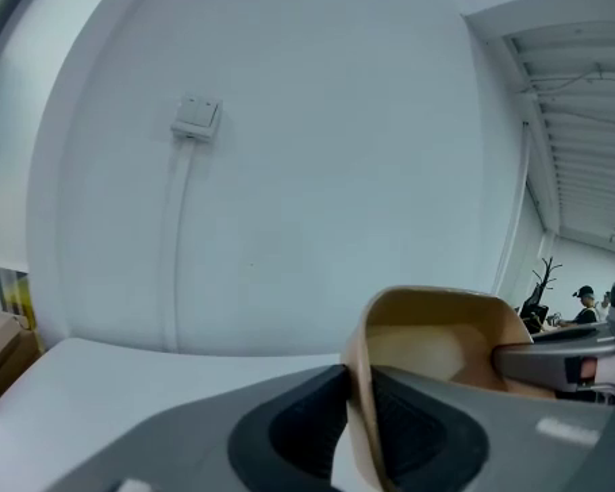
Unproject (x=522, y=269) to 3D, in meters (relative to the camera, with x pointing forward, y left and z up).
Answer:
(1.962, -3.102, -0.278)

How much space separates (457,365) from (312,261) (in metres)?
0.430

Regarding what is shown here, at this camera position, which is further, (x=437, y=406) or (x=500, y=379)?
(x=500, y=379)

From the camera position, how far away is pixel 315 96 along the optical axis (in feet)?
1.461

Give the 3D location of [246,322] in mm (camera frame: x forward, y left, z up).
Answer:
(492, 157, -188)

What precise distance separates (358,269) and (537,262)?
4688 mm

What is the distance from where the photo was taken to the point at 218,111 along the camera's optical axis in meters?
0.373

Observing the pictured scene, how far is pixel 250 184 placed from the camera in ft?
1.459

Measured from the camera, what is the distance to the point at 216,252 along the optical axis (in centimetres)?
44.3

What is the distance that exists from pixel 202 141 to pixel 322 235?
0.348 m

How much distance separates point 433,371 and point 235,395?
13.7cm

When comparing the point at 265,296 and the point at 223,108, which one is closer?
the point at 223,108

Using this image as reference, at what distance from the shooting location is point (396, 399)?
0.207 ft

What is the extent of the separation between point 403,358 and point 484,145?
3.964 feet

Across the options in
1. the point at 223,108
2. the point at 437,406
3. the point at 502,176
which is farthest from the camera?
the point at 502,176

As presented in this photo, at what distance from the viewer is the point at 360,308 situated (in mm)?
623

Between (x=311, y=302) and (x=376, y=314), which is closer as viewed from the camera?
(x=376, y=314)

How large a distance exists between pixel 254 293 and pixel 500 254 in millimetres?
1686

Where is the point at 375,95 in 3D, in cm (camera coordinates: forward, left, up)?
(49.5, -17.3, 43.6)

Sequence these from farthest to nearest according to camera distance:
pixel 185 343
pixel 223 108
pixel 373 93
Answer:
1. pixel 373 93
2. pixel 185 343
3. pixel 223 108

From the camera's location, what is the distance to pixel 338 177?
0.513 m

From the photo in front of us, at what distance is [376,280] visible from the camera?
0.628 meters

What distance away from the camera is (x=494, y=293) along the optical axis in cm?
112.8
